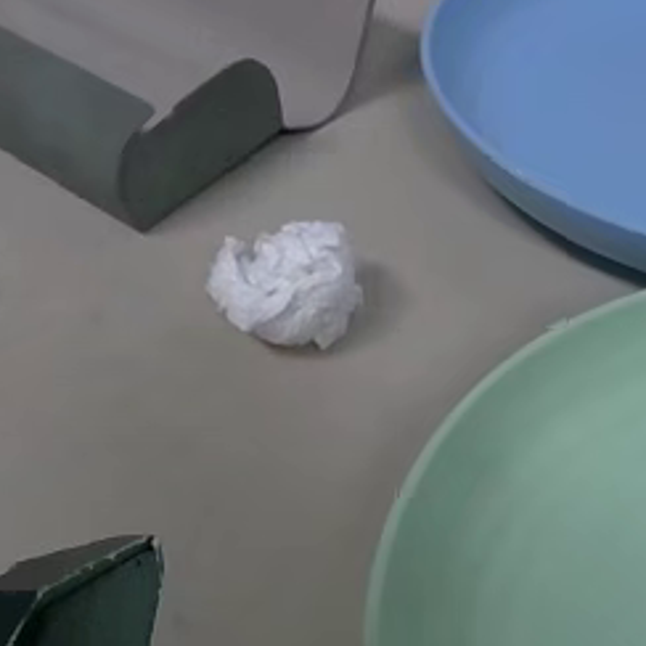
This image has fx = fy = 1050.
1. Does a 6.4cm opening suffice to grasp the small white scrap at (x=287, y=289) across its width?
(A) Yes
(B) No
A
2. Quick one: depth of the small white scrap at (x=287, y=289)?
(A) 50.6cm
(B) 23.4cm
B
